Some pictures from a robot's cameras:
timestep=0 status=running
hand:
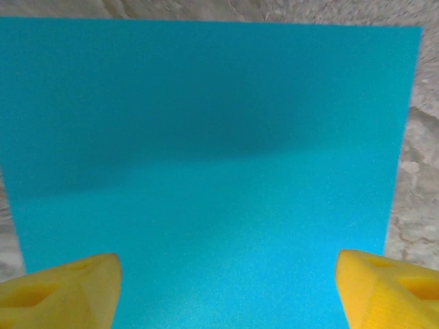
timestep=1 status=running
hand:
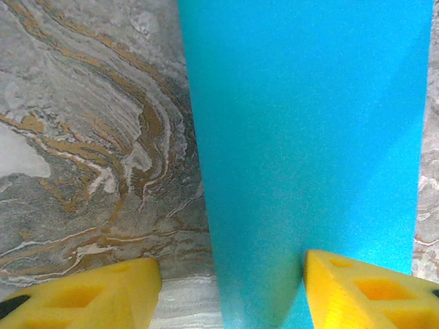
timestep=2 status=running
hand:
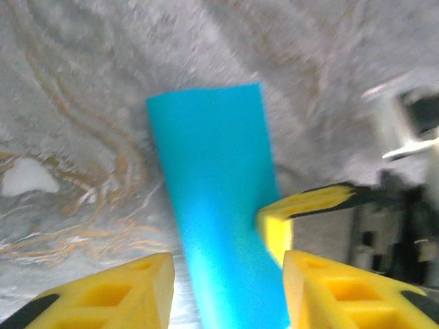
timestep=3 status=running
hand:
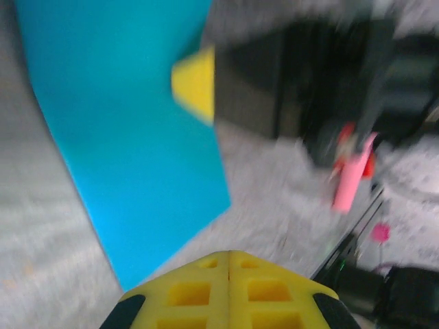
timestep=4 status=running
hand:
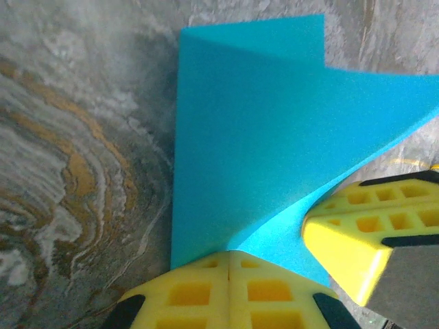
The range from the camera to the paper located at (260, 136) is 0.088 m.
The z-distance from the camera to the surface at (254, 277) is 0.070 m.
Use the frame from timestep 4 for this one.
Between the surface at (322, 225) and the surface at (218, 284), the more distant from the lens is the surface at (322, 225).
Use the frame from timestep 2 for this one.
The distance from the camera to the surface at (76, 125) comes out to 0.132 m.
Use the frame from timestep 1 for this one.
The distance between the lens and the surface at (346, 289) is 0.064 m.
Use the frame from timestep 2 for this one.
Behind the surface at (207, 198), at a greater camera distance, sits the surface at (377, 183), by 0.103 m.
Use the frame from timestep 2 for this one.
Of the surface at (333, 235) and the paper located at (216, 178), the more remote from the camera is the paper located at (216, 178).
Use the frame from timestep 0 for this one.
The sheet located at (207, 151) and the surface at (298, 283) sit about 0.098 m from each other.
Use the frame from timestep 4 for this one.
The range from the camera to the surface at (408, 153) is 0.261 m.
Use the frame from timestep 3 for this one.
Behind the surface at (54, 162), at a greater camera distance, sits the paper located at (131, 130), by 0.027 m.
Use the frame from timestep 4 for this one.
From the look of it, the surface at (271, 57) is 0.089 m from the camera.
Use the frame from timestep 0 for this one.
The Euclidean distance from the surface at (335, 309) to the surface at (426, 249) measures 0.070 m.
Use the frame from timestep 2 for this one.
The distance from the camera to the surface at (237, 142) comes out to 0.181 m.
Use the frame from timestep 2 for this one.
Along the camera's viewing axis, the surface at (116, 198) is 0.145 m out.
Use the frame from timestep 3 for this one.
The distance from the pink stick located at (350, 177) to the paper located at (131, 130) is 0.322 m.
